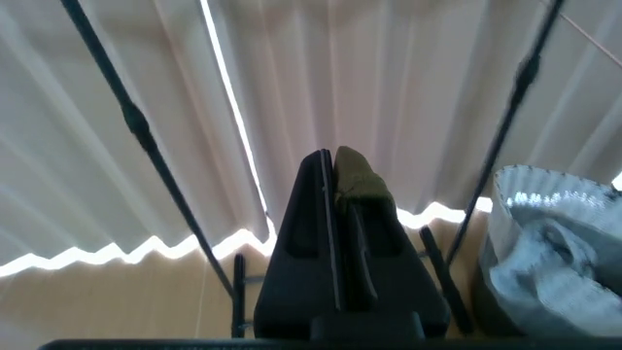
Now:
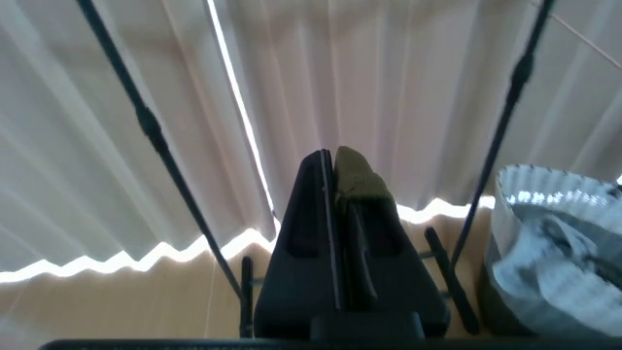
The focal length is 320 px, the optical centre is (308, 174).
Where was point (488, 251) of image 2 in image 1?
[483, 254]
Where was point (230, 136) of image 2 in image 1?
[222, 131]
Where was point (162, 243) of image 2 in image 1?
[154, 237]
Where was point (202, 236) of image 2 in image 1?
[193, 235]
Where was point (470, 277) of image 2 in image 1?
[465, 281]
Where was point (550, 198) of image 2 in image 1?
[547, 200]
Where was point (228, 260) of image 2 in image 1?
[220, 259]
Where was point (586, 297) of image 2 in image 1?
[583, 303]
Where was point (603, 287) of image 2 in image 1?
[601, 293]
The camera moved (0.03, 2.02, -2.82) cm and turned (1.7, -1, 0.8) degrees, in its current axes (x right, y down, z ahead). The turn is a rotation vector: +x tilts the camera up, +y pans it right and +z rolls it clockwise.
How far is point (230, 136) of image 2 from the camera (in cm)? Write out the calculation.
Match in image 1: (222, 131)
Lens distortion: small
Corrected for the turn = (222, 131) rotated by (-1.7, 1, -0.8) degrees = (228, 142)
Parallax in y = 142 - 136 = 6 px, too small to triangulate
Estimated depth ~ 98.1 cm
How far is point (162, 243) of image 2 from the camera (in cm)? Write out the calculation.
Match in image 1: (154, 237)
Lens distortion: small
Corrected for the turn = (154, 237) rotated by (-1.7, 1, -0.8) degrees = (161, 248)
Parallax in y = 248 - 243 = 5 px, too small to triangulate
Estimated depth ~ 135.6 cm
